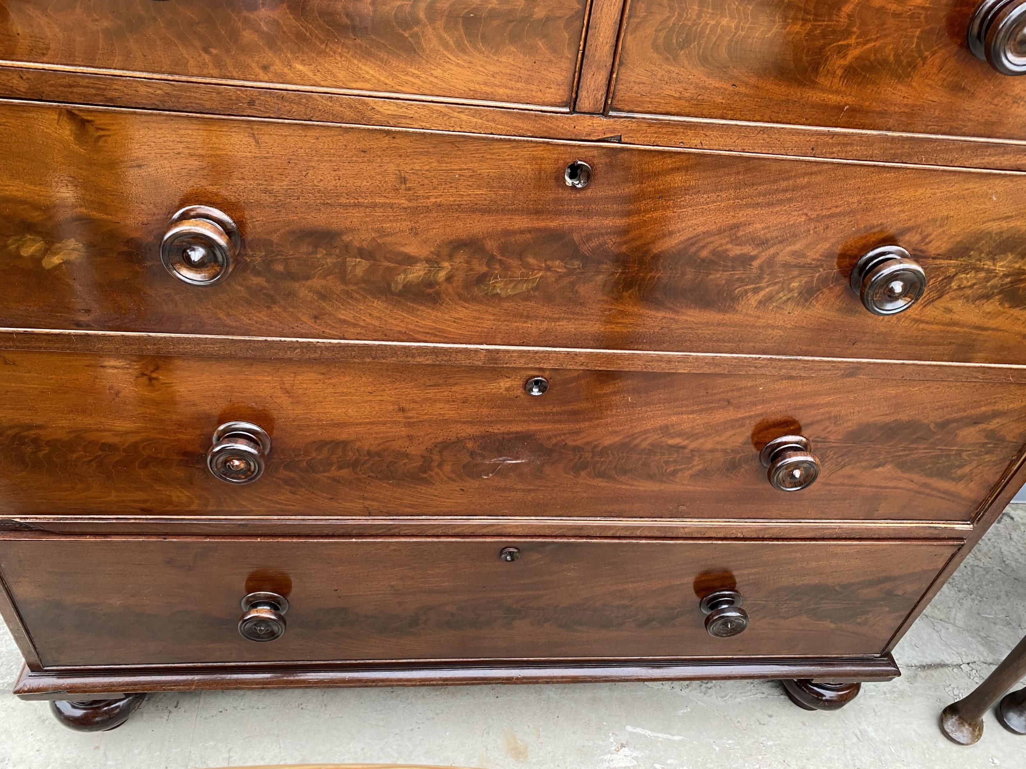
[INFO] width of the dark wood knob seen at (200,245): 59 mm
[INFO] the dark wood knob seen at (200,245) camera distance: 876 mm
[INFO] est. distance the bun foot seen at (95,713) to the dark wood knob seen at (200,245): 640 mm
